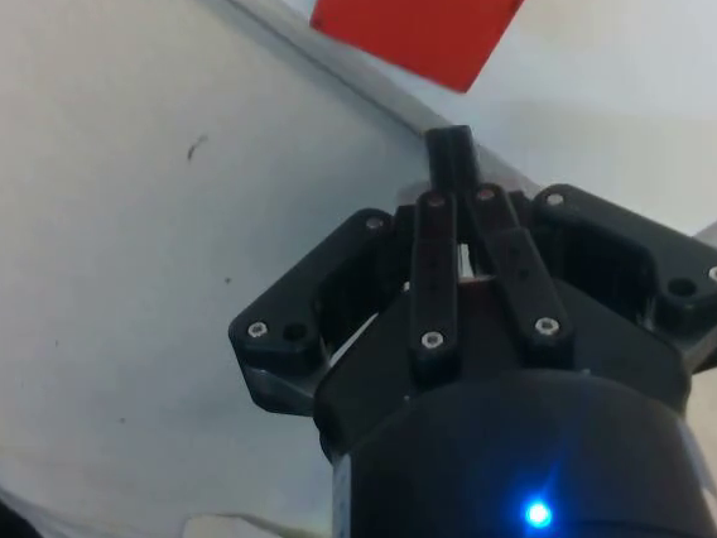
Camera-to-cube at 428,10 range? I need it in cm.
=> 20.6 cm.
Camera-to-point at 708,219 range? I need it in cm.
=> 31.5 cm.
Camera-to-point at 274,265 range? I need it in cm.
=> 36.8 cm.
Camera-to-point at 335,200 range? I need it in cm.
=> 33.6 cm.
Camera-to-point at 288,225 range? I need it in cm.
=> 34.9 cm.
